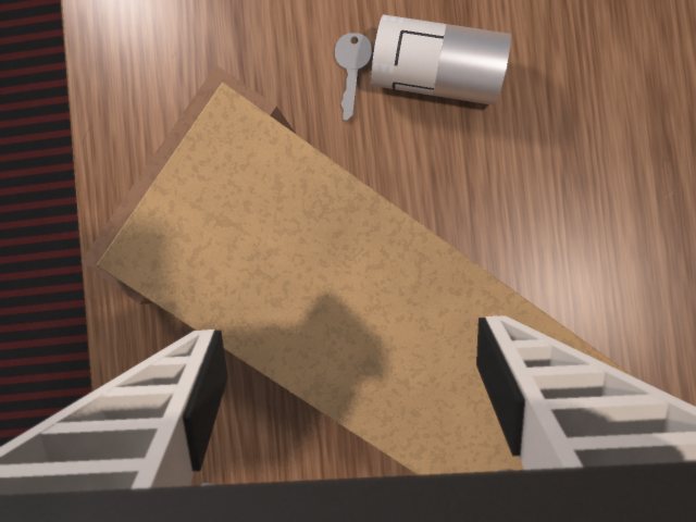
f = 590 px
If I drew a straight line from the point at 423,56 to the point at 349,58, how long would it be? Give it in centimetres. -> 4.8 centimeters
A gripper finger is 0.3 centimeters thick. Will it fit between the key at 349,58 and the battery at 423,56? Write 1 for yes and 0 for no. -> 1
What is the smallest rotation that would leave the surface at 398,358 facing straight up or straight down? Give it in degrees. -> 12 deg
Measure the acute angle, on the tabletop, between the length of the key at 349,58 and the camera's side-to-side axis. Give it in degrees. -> 88 deg
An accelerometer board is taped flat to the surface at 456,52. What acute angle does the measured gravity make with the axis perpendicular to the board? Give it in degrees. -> 6 deg
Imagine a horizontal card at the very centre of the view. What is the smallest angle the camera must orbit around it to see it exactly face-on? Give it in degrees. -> 6 deg
